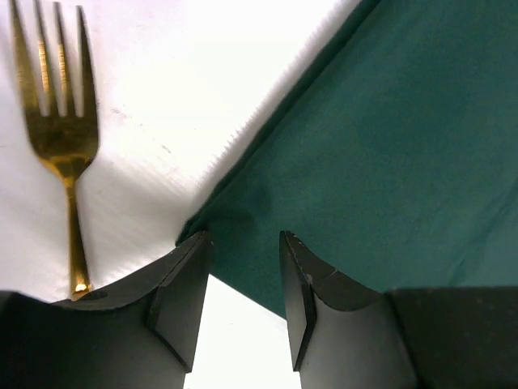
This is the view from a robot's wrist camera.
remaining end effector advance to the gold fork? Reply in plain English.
0.7 centimeters ahead.
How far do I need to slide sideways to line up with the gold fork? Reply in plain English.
Should be 6.5 centimeters left.
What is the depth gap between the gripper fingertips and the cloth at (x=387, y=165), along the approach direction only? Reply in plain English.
Close to 5.9 centimeters.
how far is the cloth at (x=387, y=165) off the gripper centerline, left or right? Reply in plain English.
Just about 8.5 centimeters right.
